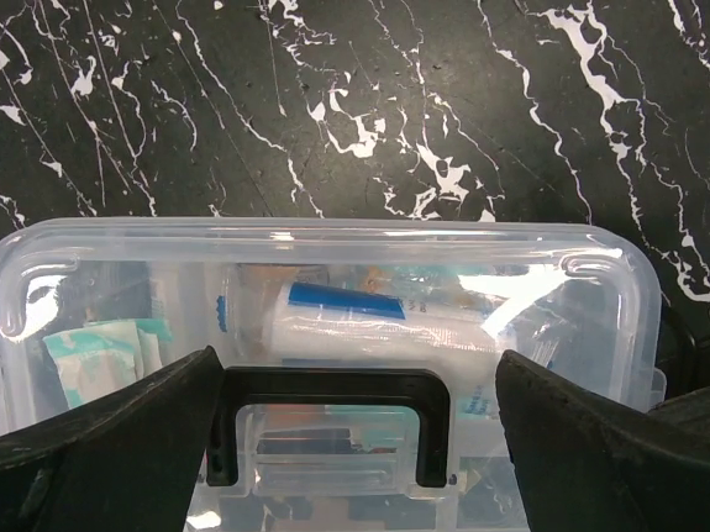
Question: If this shot were printed on clear film and looked at from the front, would the dark handle at [416, 389] appear on the right or left of the medicine kit at [88, 305]?
A. right B. left
Answer: A.

Question: Which side of the medicine kit at [88, 305], right or left, should a spoon go if it must sit between the medicine kit at [88, 305] and the dark handle at [416, 389] in the picture?
A. right B. left
Answer: A.

